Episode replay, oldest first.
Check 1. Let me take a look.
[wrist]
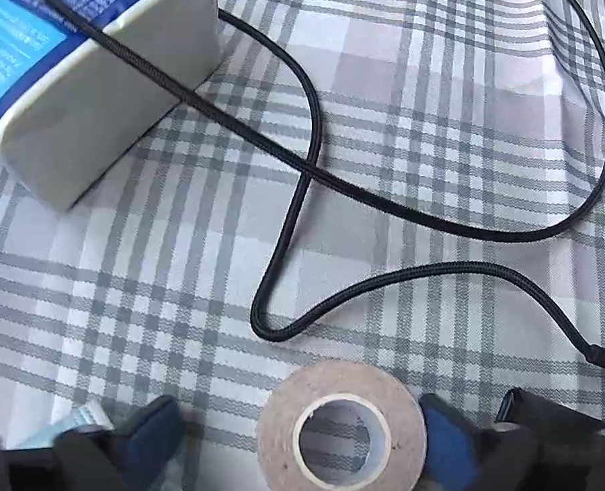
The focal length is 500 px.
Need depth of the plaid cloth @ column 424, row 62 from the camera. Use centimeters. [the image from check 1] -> 21.9 centimeters.
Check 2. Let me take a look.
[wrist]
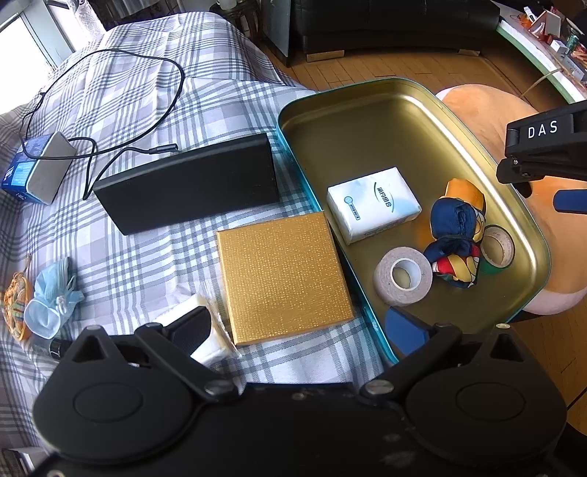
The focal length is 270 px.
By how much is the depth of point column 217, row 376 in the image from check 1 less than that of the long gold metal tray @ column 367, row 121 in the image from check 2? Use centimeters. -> 14.3 centimeters.
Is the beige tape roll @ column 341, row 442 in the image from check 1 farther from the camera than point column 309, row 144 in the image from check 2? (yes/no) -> No.
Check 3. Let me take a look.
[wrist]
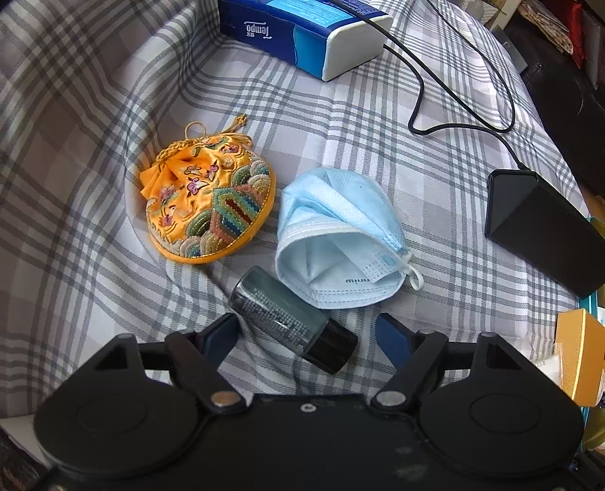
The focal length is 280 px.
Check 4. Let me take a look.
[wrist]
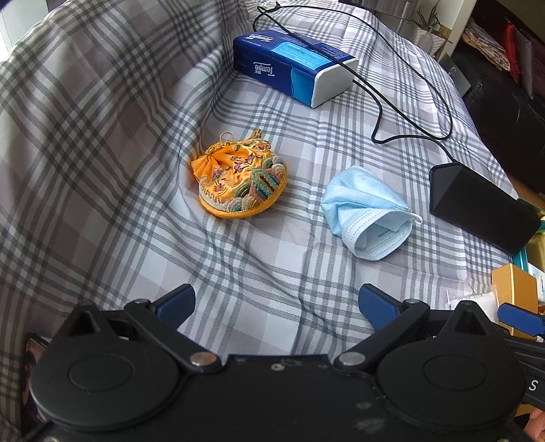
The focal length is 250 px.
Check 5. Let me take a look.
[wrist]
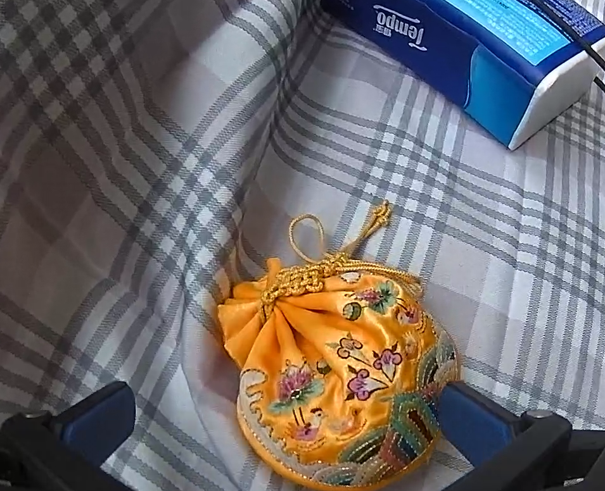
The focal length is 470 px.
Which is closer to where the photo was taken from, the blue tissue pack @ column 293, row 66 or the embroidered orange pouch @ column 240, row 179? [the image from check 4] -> The embroidered orange pouch.
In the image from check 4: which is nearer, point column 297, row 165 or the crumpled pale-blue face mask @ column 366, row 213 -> The crumpled pale-blue face mask @ column 366, row 213.
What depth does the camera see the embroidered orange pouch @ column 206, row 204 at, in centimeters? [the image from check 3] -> 13.0 centimeters.
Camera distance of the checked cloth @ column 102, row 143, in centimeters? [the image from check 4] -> 16.5 centimeters.
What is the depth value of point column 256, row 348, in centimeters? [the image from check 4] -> 18.3 centimeters.
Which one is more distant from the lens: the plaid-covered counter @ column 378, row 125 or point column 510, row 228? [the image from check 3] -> The plaid-covered counter @ column 378, row 125.
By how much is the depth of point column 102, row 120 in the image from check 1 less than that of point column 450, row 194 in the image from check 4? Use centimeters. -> 5.7 centimeters.
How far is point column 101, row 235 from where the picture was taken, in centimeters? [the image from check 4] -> 18.6 centimeters.
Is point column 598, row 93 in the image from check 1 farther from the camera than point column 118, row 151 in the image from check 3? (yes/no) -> Yes.
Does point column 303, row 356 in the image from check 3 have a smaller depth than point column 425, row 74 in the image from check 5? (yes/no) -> Yes.
